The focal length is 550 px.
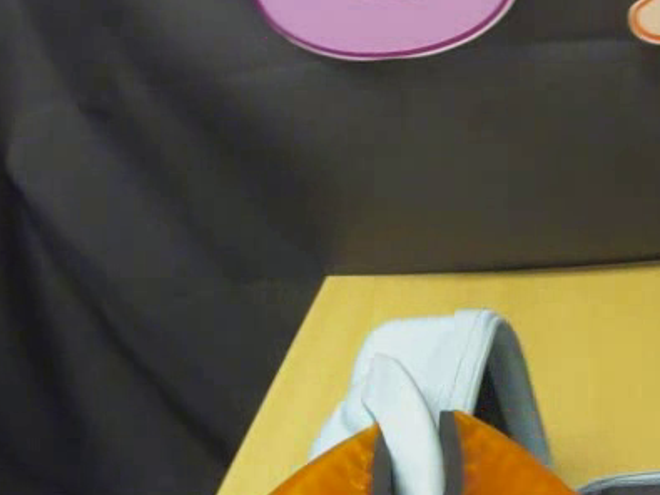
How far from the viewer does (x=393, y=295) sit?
2.233 feet

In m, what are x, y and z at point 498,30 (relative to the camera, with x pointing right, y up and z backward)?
(0.154, 0.232, -0.447)

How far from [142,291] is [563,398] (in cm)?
60.6

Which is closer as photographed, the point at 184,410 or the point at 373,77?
the point at 373,77

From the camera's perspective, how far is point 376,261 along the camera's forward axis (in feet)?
2.289

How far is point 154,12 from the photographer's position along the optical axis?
1.708 feet

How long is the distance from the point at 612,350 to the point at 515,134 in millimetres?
284

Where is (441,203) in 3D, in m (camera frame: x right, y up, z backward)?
(0.129, 0.058, -0.606)

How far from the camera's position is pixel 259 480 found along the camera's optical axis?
487 millimetres

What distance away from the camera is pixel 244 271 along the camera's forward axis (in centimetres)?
77.2

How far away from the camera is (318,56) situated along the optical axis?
20.24 inches

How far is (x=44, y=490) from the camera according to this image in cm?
66.8

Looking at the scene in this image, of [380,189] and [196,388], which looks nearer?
[380,189]

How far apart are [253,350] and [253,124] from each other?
43.8 centimetres

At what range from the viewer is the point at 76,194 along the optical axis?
0.694 m

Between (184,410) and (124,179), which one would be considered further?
(184,410)

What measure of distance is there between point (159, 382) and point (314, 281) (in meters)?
0.362

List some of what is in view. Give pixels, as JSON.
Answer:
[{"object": "suitcase lid", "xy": [453, 348]}]
